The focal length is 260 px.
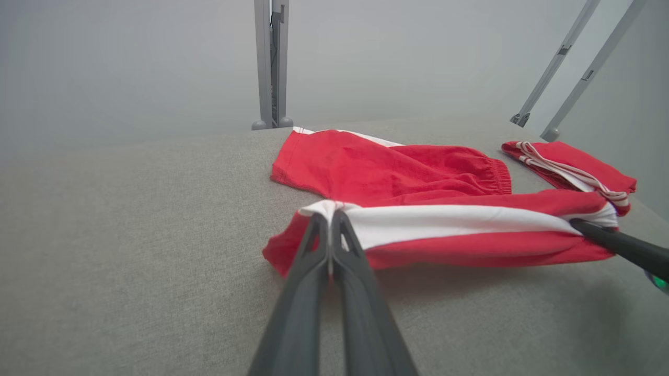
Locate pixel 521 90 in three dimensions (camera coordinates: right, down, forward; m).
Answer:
(0.741, -0.432, 1.013)

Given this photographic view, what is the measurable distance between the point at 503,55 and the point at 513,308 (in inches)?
37.24

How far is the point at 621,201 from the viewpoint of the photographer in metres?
0.346

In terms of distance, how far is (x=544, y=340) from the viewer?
232 mm

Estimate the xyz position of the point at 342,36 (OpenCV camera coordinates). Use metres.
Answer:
(0.013, -0.411, 0.647)

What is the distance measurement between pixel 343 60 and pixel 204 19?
13.42 inches

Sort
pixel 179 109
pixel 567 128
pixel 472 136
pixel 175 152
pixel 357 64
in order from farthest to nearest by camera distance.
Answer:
pixel 567 128
pixel 357 64
pixel 179 109
pixel 472 136
pixel 175 152

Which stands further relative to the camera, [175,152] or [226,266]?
[175,152]

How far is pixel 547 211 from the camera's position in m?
0.218

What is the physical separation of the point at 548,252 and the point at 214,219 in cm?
31.1

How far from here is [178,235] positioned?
0.242m

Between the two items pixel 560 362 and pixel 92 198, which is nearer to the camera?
pixel 560 362

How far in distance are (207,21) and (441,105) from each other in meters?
0.763

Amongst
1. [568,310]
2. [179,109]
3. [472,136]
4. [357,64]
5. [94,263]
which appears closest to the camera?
[94,263]

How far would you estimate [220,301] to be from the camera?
0.204m

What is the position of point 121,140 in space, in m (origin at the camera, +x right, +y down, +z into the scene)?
(-0.522, -0.139, 0.599)

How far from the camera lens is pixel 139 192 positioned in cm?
28.0

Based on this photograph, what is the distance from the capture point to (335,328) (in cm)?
20.3

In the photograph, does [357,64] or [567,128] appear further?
[567,128]

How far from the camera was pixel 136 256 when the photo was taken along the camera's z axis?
0.221 meters

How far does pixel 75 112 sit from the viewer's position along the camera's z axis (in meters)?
0.526

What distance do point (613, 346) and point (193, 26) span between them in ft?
2.667

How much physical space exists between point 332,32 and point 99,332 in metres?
0.704
